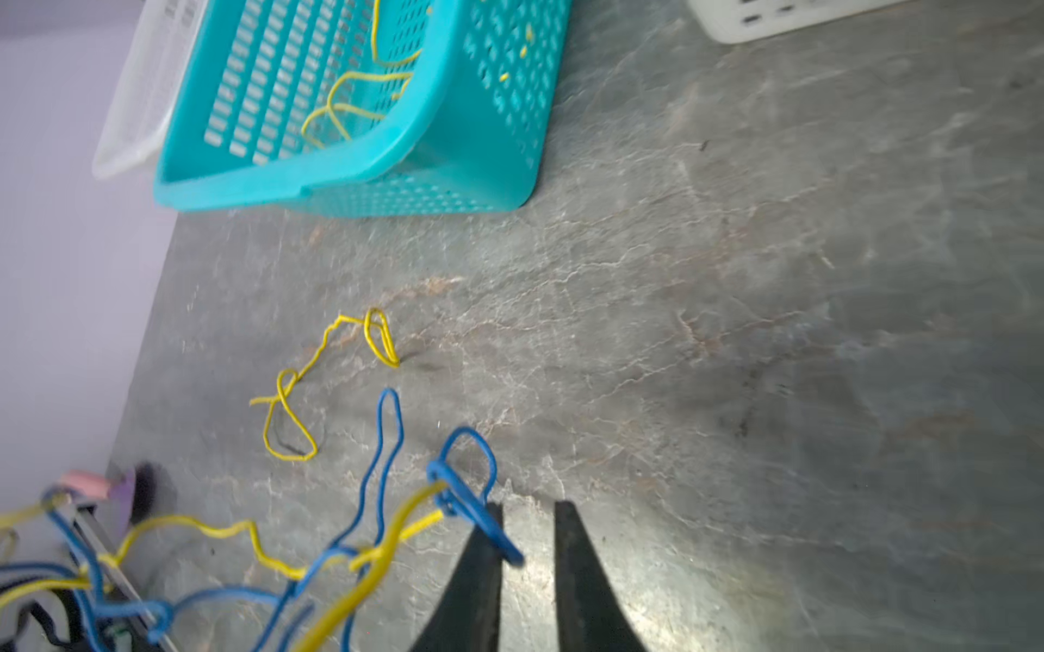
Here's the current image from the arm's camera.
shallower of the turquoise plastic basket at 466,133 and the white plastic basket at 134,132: turquoise plastic basket
